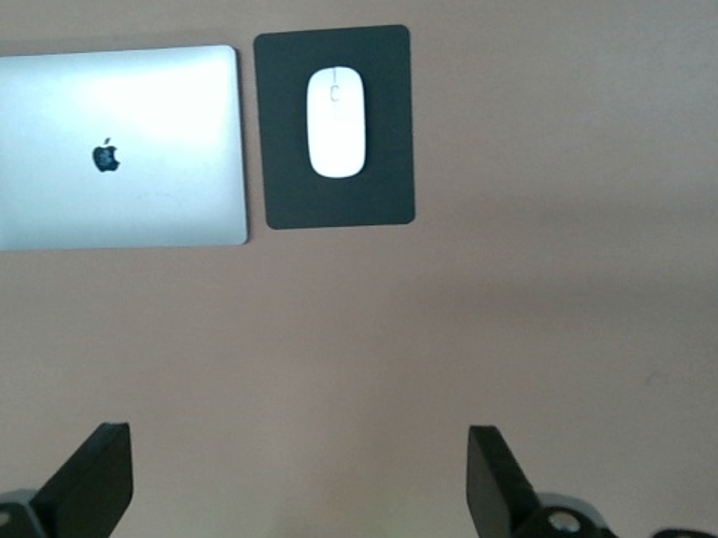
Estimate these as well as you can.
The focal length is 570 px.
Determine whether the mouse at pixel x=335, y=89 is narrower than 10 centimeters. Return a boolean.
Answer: True
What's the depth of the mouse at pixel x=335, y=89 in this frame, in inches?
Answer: I'd estimate 23.0 inches.
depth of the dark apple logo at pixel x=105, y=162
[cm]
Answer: Roughly 62.6 centimeters from the viewpoint.
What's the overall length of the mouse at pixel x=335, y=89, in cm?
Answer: Probably 11.3 centimeters.
